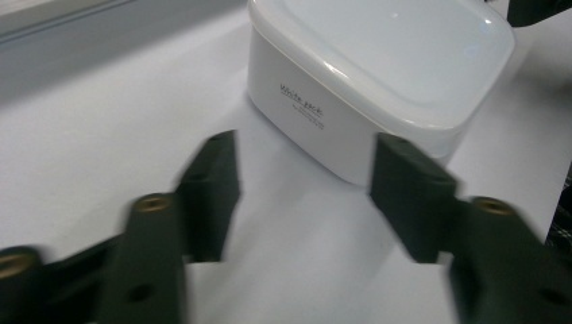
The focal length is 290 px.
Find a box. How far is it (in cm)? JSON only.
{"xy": [377, 74], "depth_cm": 12.0}
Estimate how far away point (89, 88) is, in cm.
16.3
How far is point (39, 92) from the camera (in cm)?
15.5
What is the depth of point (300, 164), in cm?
16.6
